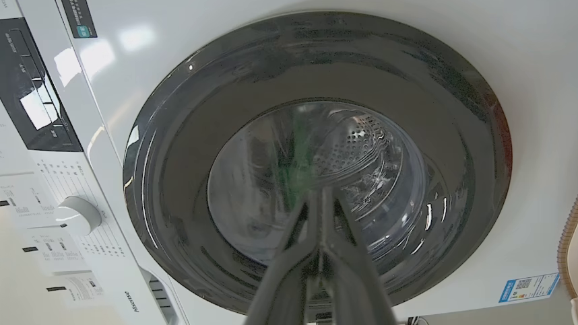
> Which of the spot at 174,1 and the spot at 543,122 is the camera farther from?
spot at 543,122
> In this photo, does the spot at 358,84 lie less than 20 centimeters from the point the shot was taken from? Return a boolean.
false
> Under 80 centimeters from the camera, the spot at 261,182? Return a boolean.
true
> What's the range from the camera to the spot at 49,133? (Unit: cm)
41.7
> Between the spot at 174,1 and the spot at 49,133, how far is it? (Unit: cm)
23.1
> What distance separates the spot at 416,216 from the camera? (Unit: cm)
45.0
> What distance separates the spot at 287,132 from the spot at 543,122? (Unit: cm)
32.8
